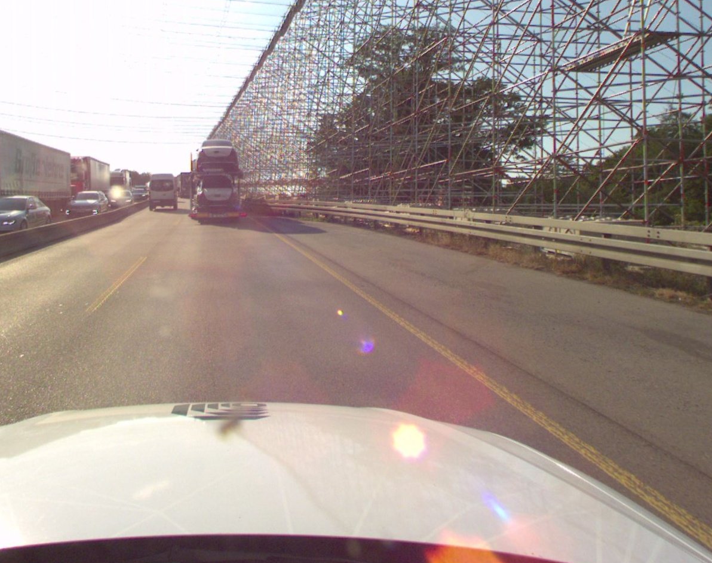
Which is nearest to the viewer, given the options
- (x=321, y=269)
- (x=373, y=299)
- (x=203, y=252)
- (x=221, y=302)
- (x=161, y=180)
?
(x=221, y=302)

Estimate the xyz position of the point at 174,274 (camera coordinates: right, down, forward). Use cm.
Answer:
(-330, -7, 1013)

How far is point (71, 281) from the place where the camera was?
29.3 feet

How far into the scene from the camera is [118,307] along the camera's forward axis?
7.08 meters

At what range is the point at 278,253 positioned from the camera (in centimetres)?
1364

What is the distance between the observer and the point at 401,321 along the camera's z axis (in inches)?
274

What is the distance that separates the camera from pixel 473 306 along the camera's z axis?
802 centimetres

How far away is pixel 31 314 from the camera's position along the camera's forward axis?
6.49 m

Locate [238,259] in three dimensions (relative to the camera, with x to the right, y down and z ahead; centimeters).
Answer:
(-258, -42, 1235)

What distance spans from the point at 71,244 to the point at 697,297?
13702 millimetres

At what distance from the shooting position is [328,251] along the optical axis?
46.2 ft

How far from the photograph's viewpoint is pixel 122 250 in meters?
13.9

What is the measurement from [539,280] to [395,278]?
7.18 ft

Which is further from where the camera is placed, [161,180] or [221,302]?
[161,180]

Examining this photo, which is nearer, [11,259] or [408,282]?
[408,282]

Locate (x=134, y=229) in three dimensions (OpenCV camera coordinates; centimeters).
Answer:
(-854, -184, 2113)

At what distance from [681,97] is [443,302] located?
1056cm

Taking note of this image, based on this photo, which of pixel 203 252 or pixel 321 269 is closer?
pixel 321 269

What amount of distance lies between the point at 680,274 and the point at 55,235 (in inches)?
602

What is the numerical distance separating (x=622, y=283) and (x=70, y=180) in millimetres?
32735

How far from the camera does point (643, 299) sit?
29.1 feet

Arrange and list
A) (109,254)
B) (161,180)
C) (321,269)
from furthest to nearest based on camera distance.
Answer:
(161,180), (109,254), (321,269)

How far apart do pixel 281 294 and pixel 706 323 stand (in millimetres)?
4782
